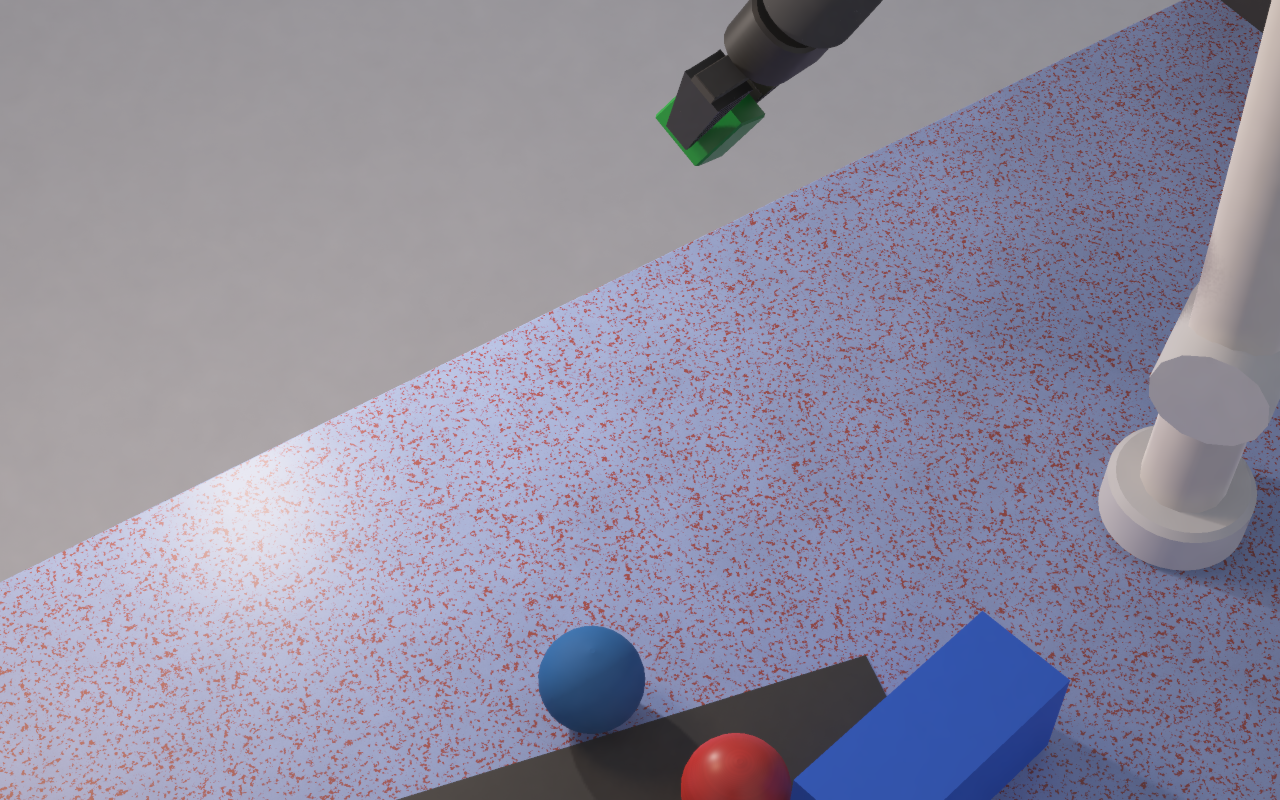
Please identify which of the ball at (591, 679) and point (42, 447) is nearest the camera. ball at (591, 679)
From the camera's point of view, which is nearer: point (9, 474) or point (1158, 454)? point (1158, 454)
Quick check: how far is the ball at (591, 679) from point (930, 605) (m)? 0.22
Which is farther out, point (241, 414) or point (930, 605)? point (241, 414)
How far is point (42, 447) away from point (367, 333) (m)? 0.33
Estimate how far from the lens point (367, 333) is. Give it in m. 2.13
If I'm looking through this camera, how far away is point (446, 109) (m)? 2.33
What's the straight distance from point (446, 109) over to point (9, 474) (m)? 0.63
